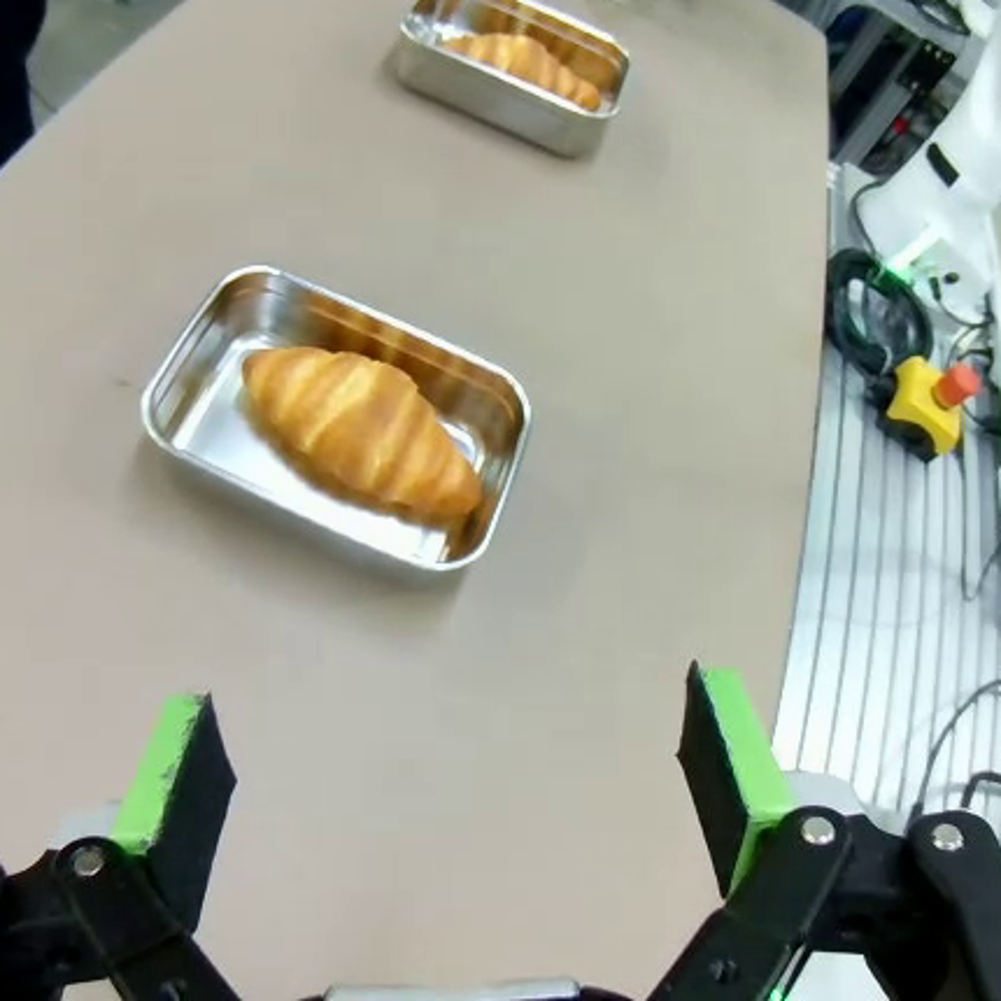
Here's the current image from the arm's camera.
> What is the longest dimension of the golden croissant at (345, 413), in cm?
13.0 centimeters.
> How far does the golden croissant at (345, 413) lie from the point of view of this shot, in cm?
43.6 centimeters.
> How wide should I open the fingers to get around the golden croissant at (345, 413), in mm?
75 millimeters.
